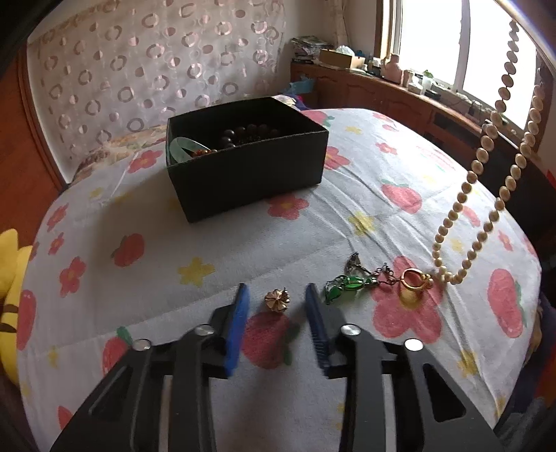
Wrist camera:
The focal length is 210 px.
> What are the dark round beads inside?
The dark round beads are inside the black box.
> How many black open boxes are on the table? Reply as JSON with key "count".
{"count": 1}
> camera to the spot at (186,86) longer than camera to the spot at (243,243)? Answer yes or no.
Yes
> What is the distance between the camera and the black box at (243,153)?
~0.139 m
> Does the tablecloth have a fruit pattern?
Yes, it does.
